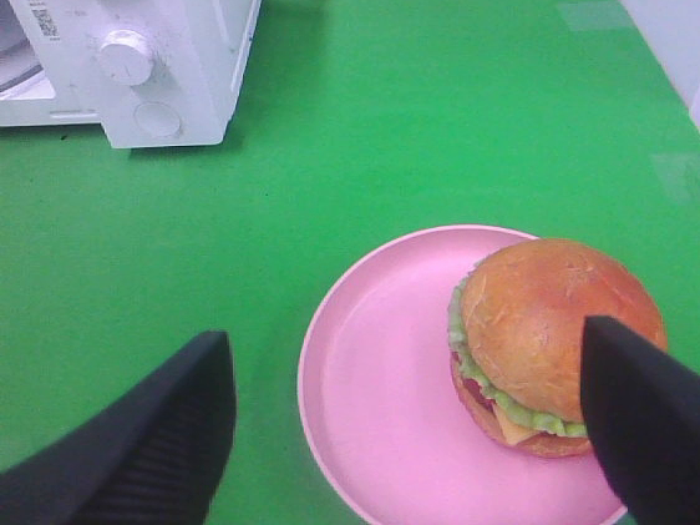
I want to point straight at the pink plate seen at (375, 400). In my camera view, up or down? -> down
Tell me how far the end effector's fingertips are from the burger. -> 7.9 inches
In gripper-forward terms, how far away is the pink plate from the tips? -> 8.4 inches
